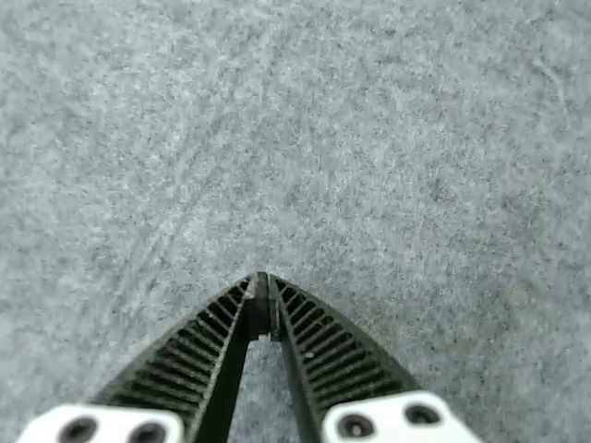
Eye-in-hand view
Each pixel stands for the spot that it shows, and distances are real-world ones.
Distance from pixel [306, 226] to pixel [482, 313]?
0.068 m
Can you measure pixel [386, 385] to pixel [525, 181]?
0.112 m
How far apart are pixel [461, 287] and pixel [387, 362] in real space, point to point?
0.072 m
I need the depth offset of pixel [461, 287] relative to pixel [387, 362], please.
0.060 m
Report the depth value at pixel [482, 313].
0.146 m
